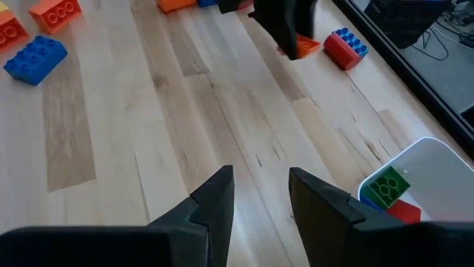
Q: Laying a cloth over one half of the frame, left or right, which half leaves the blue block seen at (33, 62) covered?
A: left
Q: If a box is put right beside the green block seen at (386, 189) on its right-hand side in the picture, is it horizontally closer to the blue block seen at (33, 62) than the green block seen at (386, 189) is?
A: no
